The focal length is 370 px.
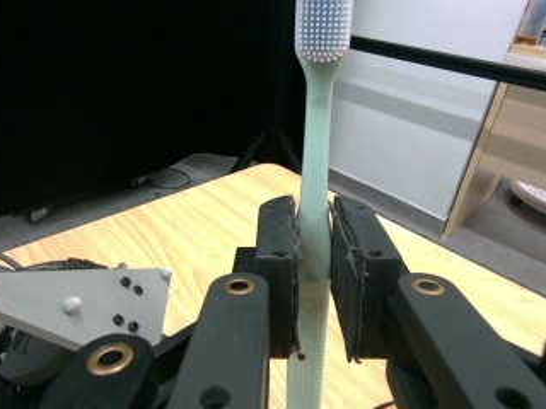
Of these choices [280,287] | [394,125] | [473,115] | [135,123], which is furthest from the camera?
[394,125]

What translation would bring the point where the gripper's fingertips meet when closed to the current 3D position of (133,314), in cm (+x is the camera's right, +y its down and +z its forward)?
(-6.8, 3.9, 4.1)

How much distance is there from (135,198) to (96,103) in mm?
437

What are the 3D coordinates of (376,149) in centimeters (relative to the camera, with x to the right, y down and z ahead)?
(44.5, -23.9, 158.5)

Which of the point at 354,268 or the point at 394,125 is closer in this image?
the point at 354,268

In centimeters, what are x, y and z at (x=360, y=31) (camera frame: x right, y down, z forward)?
(34.4, -67.7, 143.5)

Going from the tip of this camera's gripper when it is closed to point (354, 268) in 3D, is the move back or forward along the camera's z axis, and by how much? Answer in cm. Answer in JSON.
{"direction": "back", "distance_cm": 3.3}

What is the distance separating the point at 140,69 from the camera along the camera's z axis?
4.286 ft

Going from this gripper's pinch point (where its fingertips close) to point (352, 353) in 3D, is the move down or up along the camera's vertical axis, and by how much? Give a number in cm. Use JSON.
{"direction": "down", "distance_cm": 2.6}

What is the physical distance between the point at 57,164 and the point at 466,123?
1.438 meters

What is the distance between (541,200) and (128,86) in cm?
179.3

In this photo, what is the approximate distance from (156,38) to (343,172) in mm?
967

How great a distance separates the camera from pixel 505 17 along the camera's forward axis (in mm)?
1113

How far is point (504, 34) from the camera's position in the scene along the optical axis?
3.703 feet

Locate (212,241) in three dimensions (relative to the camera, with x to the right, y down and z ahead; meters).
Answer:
(-0.064, 0.039, 0.398)

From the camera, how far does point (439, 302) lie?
64 millimetres

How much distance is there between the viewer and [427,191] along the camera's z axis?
4.903 ft

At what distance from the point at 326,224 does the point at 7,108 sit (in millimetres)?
1295

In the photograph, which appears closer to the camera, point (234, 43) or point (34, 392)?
point (34, 392)

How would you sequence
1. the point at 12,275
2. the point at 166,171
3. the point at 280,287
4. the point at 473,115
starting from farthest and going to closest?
the point at 166,171 > the point at 473,115 > the point at 12,275 > the point at 280,287

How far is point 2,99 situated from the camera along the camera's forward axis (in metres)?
1.070

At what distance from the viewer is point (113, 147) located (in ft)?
4.540

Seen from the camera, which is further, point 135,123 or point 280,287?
point 135,123

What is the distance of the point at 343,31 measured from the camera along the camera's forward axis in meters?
0.094

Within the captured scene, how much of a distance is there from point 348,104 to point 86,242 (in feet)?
4.639

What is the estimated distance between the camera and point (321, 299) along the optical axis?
10.4 cm

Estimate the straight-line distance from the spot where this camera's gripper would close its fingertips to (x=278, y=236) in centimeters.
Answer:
2.9
